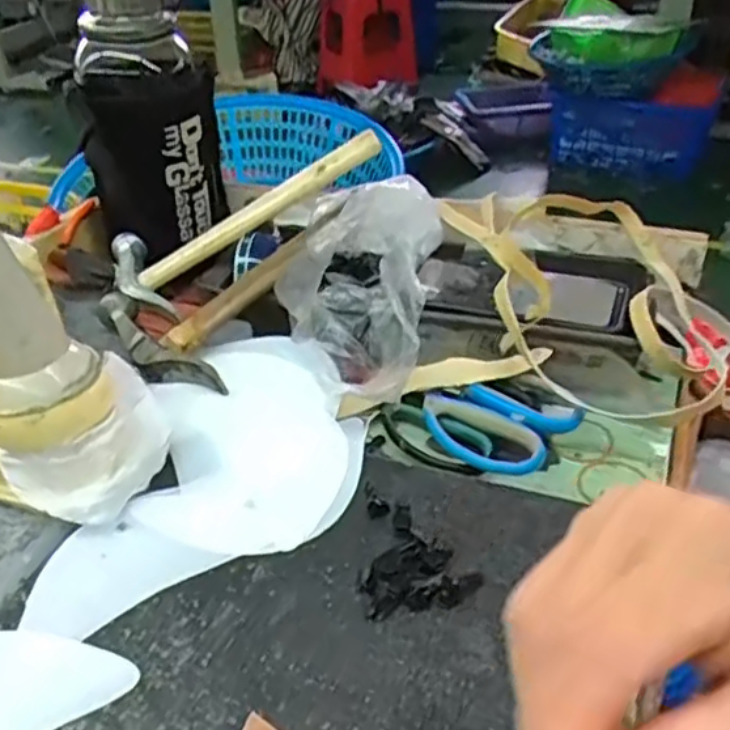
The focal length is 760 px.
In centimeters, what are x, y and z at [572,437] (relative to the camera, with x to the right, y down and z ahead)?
(14.3, 5.0, 52.8)

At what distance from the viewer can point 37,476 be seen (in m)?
0.430

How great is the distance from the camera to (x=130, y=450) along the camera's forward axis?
455 mm

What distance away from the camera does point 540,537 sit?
422 mm

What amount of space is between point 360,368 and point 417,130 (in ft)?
7.298

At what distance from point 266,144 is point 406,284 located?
0.833m

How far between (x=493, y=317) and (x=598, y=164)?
2.267 metres

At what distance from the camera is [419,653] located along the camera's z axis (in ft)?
1.201

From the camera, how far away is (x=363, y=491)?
453mm

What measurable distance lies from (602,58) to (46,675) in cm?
234.9

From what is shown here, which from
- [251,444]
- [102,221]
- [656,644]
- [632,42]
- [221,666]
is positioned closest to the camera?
[656,644]

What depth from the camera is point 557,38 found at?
7.701 feet

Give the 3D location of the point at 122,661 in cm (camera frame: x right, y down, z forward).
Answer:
(-11.7, 14.3, 36.4)

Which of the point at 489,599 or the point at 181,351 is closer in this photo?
the point at 489,599

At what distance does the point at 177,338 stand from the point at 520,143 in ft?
8.091

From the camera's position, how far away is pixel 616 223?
0.626m

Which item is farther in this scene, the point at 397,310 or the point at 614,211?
the point at 614,211

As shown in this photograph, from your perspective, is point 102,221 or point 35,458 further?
point 102,221

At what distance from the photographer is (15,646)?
1.217 ft

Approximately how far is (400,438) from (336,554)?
12.2cm

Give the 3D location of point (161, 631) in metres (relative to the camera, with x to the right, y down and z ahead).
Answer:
(-0.103, 0.134, 0.380)

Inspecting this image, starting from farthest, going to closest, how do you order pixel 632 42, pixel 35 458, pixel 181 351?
pixel 632 42
pixel 181 351
pixel 35 458

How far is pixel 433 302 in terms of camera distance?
561 mm
